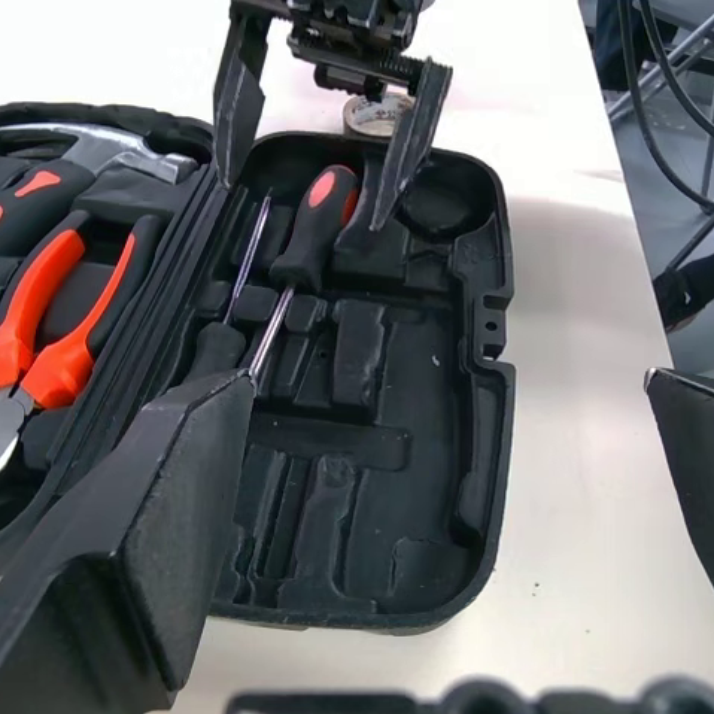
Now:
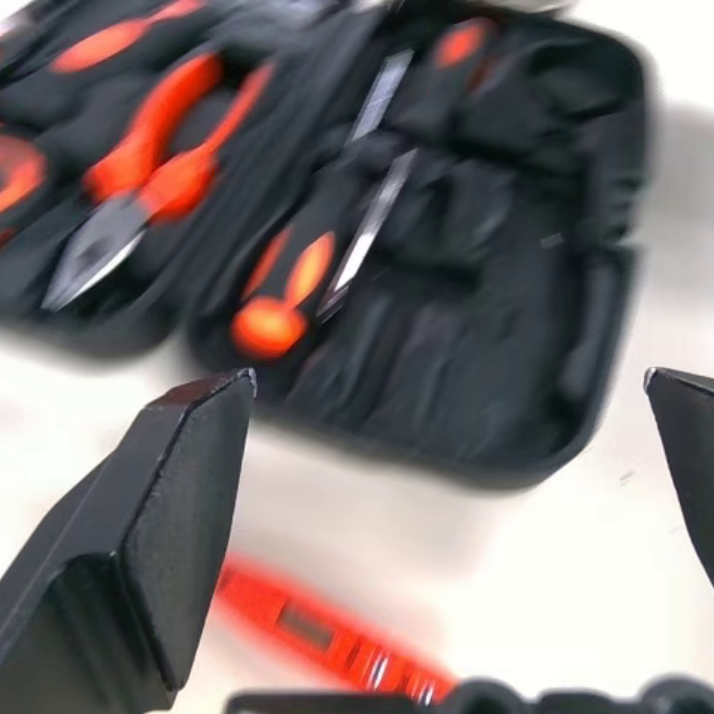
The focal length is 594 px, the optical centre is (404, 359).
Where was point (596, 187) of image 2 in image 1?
[467, 306]
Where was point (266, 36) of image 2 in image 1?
[132, 199]
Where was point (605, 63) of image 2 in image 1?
[460, 182]
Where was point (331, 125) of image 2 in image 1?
[209, 282]
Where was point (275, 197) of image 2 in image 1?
[160, 366]
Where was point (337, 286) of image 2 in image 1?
hidden
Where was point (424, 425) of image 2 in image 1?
[335, 583]
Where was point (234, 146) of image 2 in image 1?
[113, 320]
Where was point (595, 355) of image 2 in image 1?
[487, 478]
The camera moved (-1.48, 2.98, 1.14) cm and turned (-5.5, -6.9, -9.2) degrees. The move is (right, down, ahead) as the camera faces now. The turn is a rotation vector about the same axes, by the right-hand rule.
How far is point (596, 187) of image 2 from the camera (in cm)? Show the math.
Match in image 1: (467, 306)
Lens distortion: small
Without the rotation = (467, 306) rotated by (5.5, 6.9, 9.2) degrees = (554, 263)
Disparity in y = 263 - 187 = 76 px
Pixels from centre = 263 - 359 = -96 px
Depth = (focal length × move down - pixels from centre × move ahead) / disparity = (594 × 2.98 - (-96) × 1.14) / 76 = (1770.12 - (-109.44)) / 76 = 1879.56 / 76 = 24.7 cm
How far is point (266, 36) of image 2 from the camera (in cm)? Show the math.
Match in image 1: (132, 199)
Lens distortion: small
Without the rotation = (132, 199) rotated by (5.5, 6.9, 9.2) degrees = (239, 109)
Disparity in y = 109 - 36 = 73 px
Pixels from centre = 109 - 359 = -250 px
Depth = (focal length × move down - pixels from centre × move ahead) / disparity = (594 × 2.98 - (-250) × 1.14) / 73 = (1770.12 - (-285)) / 73 = 2055.12 / 73 = 28.2 cm
